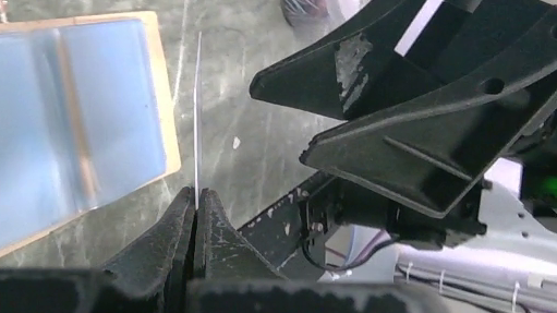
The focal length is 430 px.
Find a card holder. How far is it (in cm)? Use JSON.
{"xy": [46, 119], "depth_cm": 21.2}
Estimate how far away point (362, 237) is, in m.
0.605
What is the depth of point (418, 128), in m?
0.183
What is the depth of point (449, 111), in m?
0.175
